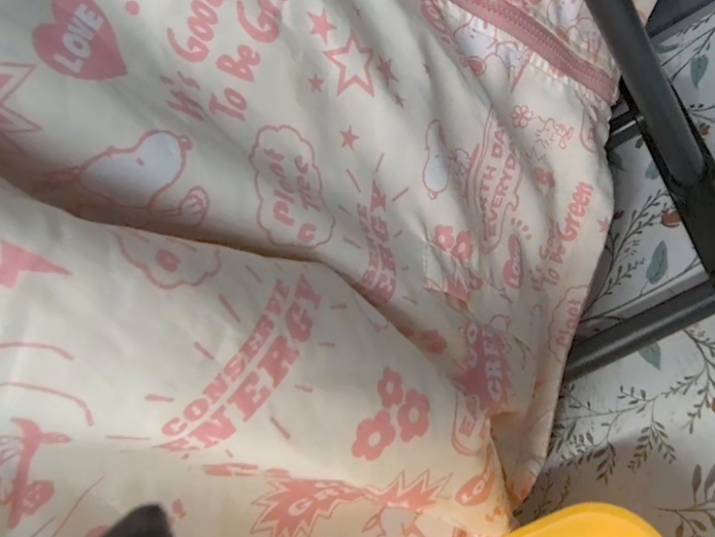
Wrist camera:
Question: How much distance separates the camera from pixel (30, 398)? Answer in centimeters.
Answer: 18.4 centimeters

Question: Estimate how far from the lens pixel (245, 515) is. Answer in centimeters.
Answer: 27.3 centimeters

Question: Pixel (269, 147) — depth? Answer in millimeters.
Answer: 257 millimeters

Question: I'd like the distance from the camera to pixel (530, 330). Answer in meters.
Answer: 0.375 meters

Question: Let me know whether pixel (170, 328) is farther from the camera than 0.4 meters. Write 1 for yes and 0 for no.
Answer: 0

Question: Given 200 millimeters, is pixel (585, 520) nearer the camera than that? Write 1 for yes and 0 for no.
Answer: 0

